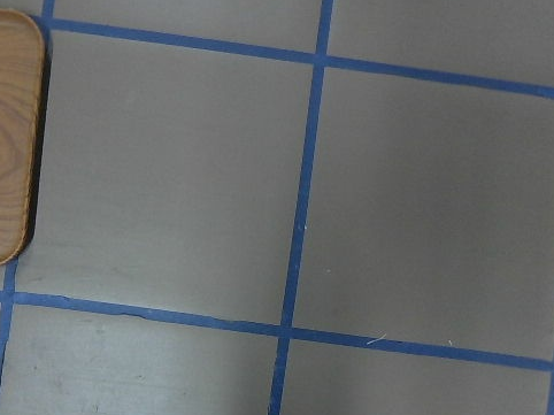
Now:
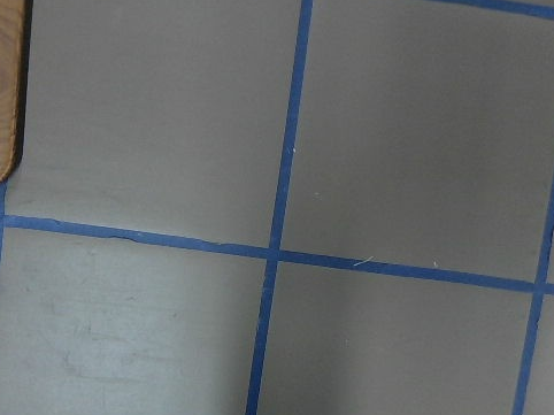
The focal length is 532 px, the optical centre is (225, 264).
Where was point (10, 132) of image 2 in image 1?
[23, 211]
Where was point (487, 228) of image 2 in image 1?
[502, 305]
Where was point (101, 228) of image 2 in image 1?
[111, 305]
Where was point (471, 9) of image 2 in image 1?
[478, 91]
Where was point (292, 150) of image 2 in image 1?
[303, 227]
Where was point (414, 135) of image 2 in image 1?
[425, 212]
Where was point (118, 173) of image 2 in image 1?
[129, 250]
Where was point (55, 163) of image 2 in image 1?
[67, 240]
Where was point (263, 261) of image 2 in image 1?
[275, 339]
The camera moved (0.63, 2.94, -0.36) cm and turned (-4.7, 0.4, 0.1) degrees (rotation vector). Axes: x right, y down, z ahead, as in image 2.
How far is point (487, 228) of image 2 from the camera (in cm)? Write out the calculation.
Match in image 1: (502, 305)
Lens distortion: small
Corrected for the turn = (502, 305) rotated by (4.7, -0.4, -0.1) degrees = (497, 261)
Parallax in y = 261 - 228 = 33 px
Pixels from centre = 261 - 264 = -3 px
Depth = (focal length * move down - pixels from centre * move ahead) / parallax = (532 * 2.94 - (-3) * (-0.36)) / 33 = (1564.08 - 1.08) / 33 = 1563 / 33 = 47.4 cm
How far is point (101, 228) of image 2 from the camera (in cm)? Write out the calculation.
Match in image 1: (111, 305)
Lens distortion: small
Corrected for the turn = (111, 305) rotated by (4.7, -0.4, -0.1) degrees = (107, 262)
Parallax in y = 262 - 228 = 34 px
Pixels from centre = 262 - 264 = -2 px
Depth = (focal length * move down - pixels from centre * move ahead) / parallax = (532 * 2.94 - (-2) * (-0.36)) / 34 = (1564.08 - 0.72) / 34 = 1563.36 / 34 = 46.0 cm
